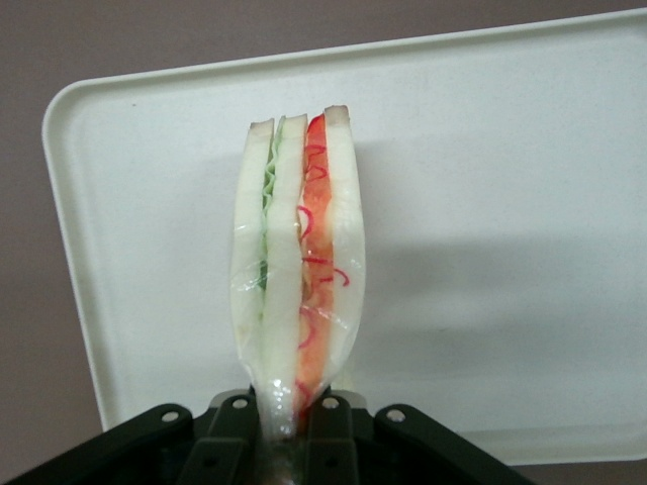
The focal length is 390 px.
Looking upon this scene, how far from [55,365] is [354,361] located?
0.695ft

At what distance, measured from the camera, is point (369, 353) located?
258 mm

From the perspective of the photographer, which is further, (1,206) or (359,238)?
(1,206)

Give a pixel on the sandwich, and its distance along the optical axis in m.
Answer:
(295, 293), 0.128 m

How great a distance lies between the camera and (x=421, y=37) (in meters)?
0.222

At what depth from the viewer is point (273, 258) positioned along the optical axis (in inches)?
5.18

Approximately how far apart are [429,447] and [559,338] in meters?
0.197

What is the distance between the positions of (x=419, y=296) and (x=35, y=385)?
0.911 ft

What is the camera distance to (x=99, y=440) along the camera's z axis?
98 mm

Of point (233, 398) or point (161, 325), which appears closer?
point (233, 398)

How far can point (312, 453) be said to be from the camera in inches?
3.49

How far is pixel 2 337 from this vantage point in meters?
0.276

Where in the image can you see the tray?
[526,182]

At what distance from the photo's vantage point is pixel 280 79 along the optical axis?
23.4 centimetres

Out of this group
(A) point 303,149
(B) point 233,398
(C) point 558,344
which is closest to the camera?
(B) point 233,398

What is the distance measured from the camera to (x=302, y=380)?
0.119 m

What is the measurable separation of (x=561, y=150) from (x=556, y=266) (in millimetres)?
70

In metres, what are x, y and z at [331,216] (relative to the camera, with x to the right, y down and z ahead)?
(0.002, -0.011, 0.138)

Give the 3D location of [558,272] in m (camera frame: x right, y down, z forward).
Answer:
(0.144, 0.015, 0.242)
